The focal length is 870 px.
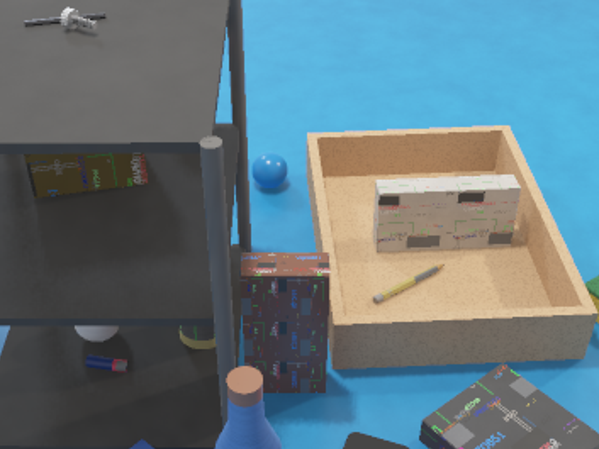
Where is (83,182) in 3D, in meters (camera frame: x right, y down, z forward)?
(-0.237, -0.047, 0.951)

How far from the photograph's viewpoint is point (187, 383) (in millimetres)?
996

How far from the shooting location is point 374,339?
1.002 meters

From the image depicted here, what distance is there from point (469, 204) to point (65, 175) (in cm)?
52.5

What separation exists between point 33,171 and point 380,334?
1.402 feet

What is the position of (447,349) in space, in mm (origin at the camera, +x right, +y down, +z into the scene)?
(172, 147, 1021)

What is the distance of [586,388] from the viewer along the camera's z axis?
1.010 meters

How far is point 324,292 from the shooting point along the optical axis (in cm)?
90.0

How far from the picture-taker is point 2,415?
956 mm

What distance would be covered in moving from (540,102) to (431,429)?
0.774 m

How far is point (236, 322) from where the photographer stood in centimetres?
107.5

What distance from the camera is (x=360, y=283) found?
1.143 m

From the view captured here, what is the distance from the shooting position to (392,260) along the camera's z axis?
118.0 centimetres

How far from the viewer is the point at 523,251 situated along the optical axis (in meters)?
1.196

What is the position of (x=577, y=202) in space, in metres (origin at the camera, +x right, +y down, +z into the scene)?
(0.404, -0.032, 1.288)
